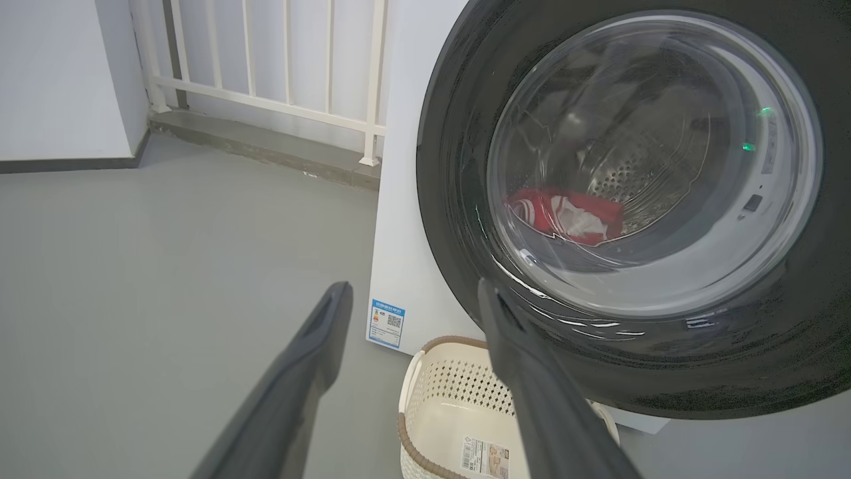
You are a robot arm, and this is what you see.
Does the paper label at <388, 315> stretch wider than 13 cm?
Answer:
No
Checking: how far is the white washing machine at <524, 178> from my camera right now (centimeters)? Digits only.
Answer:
46.0
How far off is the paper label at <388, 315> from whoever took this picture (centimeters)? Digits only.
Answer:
56.9
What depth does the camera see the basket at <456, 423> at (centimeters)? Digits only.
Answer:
52.5
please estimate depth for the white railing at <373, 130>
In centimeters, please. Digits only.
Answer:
115.8
